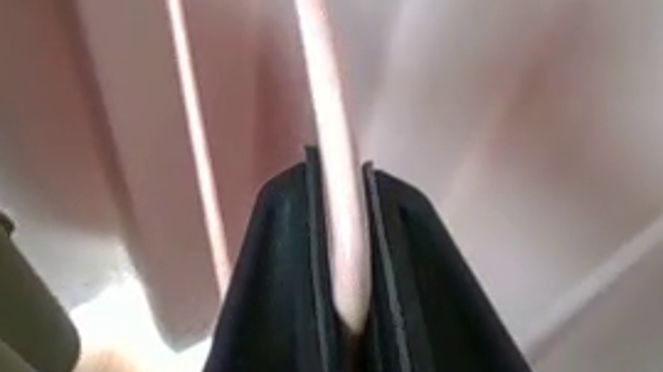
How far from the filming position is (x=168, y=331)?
40.51 inches

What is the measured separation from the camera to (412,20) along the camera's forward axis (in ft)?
1.645

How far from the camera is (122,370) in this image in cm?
101.8

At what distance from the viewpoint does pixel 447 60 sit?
52.8 centimetres

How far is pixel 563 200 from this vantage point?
647mm

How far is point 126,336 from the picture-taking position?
103.1 centimetres

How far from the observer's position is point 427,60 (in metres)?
0.531
